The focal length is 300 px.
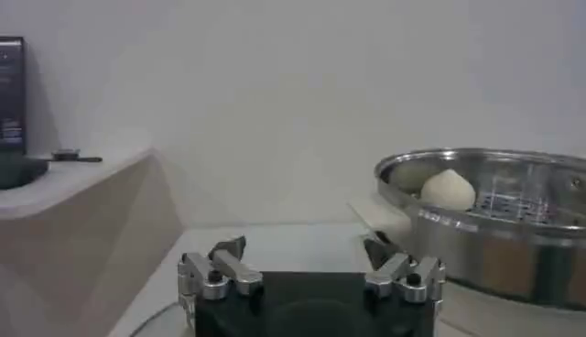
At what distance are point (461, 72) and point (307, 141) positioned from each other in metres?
0.364

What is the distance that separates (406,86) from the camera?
66.1 centimetres

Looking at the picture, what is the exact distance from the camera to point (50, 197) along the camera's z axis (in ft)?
1.349

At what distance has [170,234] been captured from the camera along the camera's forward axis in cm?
77.2

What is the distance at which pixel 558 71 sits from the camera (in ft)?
2.046

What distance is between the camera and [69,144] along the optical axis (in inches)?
28.31

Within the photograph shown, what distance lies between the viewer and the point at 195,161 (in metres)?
0.722

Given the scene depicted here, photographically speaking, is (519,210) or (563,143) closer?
(519,210)

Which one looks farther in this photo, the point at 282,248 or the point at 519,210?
the point at 282,248

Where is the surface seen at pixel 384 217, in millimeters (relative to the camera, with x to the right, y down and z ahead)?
(101, 53, 329)

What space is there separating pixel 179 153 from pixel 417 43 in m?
0.587

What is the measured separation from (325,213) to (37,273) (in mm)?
798

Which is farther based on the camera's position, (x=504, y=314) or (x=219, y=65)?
(x=219, y=65)

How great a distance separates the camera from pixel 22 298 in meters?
0.841

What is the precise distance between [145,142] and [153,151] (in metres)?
0.028

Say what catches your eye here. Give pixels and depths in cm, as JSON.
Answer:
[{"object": "steamer", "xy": [477, 238], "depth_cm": 26.2}]

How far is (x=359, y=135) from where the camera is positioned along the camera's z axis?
0.693m

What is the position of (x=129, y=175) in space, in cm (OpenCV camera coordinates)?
(-39.4, 1.6, 73.3)
